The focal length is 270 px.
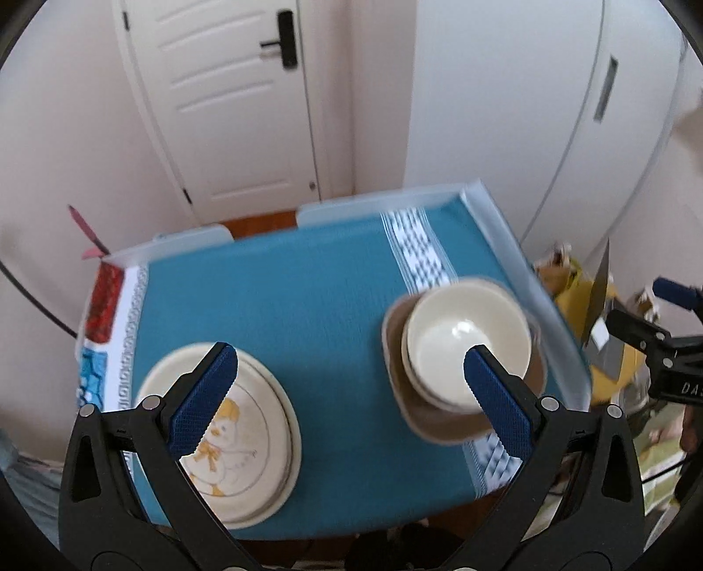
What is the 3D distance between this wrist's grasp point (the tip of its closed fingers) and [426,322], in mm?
132

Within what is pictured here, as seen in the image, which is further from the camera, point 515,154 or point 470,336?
point 515,154

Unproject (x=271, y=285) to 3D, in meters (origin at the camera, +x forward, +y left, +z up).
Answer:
(0.342, 0.103, -0.011)

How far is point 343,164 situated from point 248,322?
1.16m

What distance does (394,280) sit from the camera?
0.34 metres

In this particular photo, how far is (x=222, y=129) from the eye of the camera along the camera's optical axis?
1.02m

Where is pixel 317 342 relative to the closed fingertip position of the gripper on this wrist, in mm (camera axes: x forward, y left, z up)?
(165, 38, -39)

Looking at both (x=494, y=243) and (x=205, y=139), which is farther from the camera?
(x=205, y=139)

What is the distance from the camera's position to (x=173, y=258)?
14.94 inches

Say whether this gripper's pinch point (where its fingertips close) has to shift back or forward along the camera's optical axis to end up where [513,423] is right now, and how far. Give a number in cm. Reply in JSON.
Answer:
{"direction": "back", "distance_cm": 6.6}

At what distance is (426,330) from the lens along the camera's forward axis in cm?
24.1

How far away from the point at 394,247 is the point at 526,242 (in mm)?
679

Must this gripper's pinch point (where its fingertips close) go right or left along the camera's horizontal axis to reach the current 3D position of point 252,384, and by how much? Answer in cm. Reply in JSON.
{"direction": "left", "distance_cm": 9.8}

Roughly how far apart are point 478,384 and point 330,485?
208mm

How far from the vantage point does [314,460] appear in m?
0.22

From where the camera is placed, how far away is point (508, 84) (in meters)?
0.33

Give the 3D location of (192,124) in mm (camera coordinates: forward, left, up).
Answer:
(952, 743, 715)

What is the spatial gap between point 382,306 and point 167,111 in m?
1.31

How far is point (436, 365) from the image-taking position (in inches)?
8.97

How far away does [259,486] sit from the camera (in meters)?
0.18

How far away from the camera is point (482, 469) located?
0.19 m

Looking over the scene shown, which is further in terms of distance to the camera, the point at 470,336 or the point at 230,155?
the point at 230,155

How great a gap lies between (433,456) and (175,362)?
0.29 m

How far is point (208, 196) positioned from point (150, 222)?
0.39 meters

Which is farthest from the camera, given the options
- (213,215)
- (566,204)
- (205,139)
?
(213,215)

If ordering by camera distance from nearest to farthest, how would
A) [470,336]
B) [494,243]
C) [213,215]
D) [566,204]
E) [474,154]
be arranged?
[470,336] < [494,243] < [474,154] < [566,204] < [213,215]

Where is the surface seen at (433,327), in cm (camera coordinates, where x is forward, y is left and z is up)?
(24.5, -7.9, -4.8)
